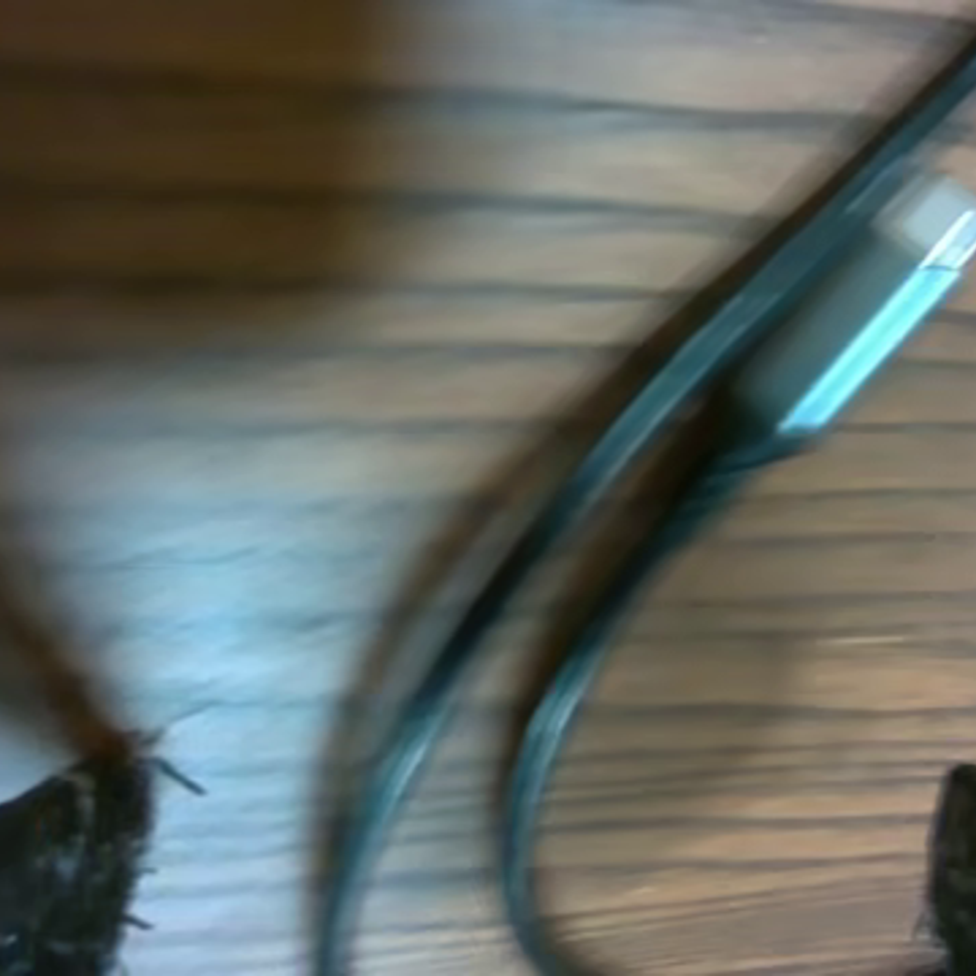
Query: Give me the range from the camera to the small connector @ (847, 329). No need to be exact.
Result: 9 cm
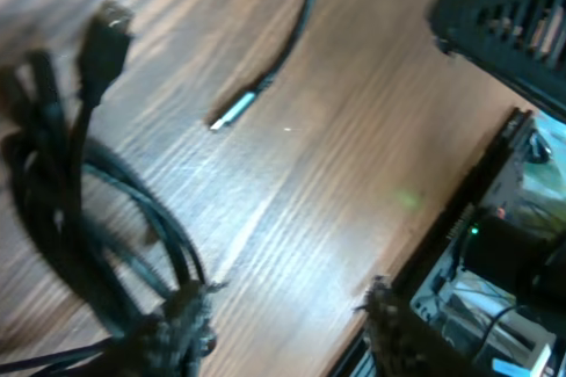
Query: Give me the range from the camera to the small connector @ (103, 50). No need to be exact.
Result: 16 cm
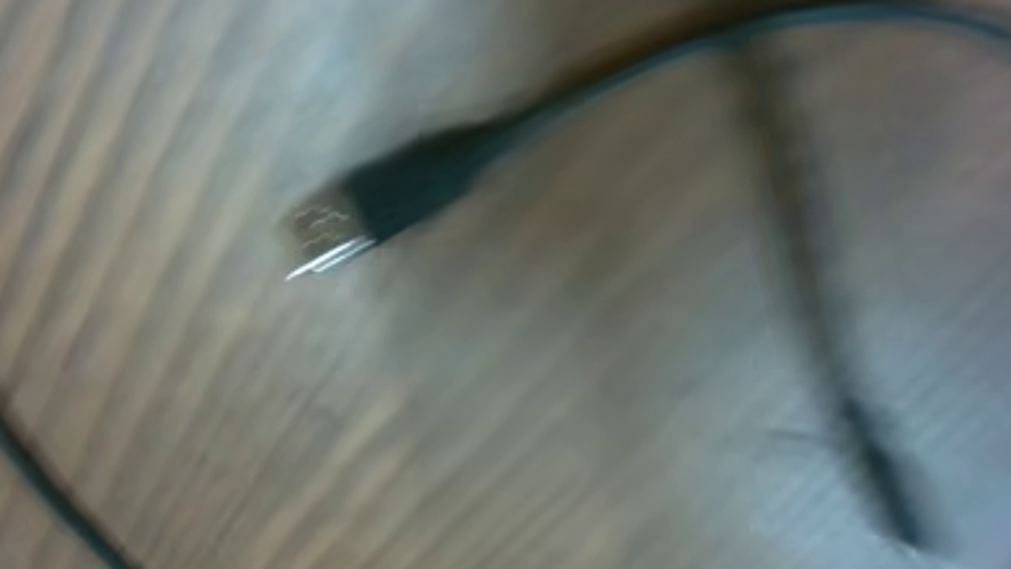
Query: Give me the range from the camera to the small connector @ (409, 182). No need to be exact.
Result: 16 cm
